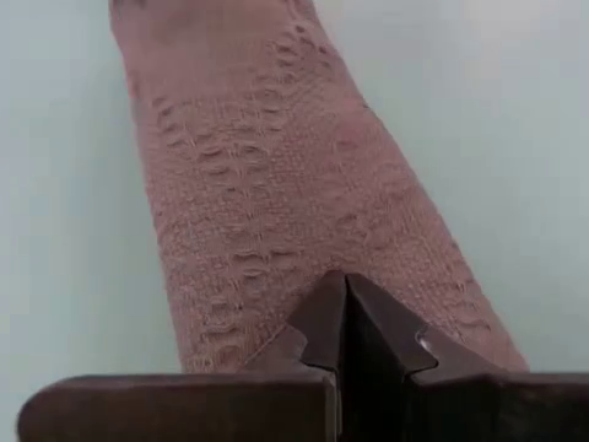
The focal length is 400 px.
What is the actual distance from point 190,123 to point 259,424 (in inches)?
4.00

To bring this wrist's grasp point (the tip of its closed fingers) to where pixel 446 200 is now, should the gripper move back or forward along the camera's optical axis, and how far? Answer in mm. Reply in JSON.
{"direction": "forward", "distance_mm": 38}

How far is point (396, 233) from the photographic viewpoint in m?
0.106

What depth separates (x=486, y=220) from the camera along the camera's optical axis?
14.1 centimetres

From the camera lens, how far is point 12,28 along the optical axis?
25.2 centimetres

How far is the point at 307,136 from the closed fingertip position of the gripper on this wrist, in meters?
0.047

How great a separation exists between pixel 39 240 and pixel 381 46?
178mm

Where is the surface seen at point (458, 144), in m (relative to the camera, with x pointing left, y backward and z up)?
(-0.066, -0.159, 0.031)

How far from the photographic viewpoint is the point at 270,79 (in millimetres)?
128

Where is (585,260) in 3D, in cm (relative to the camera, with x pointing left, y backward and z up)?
(-9.7, -12.8, -1.3)

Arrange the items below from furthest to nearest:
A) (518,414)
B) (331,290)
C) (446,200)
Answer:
(446,200) → (331,290) → (518,414)

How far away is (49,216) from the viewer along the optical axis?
172 millimetres

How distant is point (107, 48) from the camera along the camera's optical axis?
0.741ft

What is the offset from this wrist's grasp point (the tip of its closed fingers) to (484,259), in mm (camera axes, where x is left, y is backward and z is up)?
(-52, -25, 7)

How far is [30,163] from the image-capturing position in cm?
19.0

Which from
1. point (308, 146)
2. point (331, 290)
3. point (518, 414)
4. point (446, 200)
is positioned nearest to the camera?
point (518, 414)

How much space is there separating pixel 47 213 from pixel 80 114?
0.057 meters

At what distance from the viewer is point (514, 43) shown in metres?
0.181

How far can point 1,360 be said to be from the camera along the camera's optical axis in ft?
0.471

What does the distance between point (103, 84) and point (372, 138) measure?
16.0 cm

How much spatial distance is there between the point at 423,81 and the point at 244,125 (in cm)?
10.1

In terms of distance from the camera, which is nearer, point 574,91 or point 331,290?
point 331,290

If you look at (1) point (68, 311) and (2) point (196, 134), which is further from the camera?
(1) point (68, 311)

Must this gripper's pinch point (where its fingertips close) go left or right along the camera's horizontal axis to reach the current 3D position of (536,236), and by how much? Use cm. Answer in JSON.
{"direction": "right", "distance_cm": 7.1}

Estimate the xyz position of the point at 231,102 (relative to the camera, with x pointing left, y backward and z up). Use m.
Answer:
(0.019, -0.124, 0.037)

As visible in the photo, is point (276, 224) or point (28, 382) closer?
point (276, 224)

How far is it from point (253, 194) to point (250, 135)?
0.064 ft
